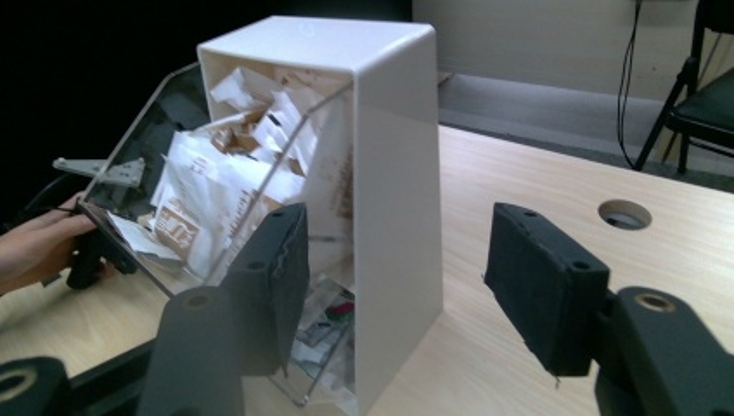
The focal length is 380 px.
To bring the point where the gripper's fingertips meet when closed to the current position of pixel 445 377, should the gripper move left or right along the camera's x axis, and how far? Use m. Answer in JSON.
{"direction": "right", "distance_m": 0.056}

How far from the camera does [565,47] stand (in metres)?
1.433

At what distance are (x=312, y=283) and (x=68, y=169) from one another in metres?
0.306

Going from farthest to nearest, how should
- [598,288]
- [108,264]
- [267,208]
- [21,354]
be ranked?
[108,264] → [21,354] → [267,208] → [598,288]

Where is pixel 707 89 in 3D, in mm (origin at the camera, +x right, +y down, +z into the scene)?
(928, -322, 1018)

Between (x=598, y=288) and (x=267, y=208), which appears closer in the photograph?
(x=598, y=288)

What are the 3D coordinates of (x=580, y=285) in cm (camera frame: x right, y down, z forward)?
(4.0, 1.4, 6.9)

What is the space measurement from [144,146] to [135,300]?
0.888 feet

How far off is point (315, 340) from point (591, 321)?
22.7cm

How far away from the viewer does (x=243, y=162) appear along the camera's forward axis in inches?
7.48

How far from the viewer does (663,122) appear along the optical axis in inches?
41.12

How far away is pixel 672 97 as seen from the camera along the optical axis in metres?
1.020

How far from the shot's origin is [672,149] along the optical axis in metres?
1.424

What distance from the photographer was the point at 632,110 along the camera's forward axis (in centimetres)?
145.2

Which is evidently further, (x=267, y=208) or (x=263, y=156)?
(x=263, y=156)

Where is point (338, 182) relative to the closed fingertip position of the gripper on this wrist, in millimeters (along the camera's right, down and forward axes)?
(-23, -19, 74)

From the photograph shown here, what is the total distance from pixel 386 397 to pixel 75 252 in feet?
1.291

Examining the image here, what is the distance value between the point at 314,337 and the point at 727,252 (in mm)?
389

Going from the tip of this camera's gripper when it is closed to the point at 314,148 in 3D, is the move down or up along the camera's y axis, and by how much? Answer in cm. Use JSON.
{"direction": "up", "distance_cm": 3.3}

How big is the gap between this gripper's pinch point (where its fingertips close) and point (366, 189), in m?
0.084

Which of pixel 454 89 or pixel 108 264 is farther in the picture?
pixel 454 89

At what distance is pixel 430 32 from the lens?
7.66 inches

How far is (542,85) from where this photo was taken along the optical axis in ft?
5.290

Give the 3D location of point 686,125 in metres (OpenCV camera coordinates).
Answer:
(0.824, -0.211, 0.961)

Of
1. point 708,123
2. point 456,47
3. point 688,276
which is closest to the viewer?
point 688,276

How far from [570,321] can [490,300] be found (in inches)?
11.79

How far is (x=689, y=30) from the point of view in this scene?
1187 mm
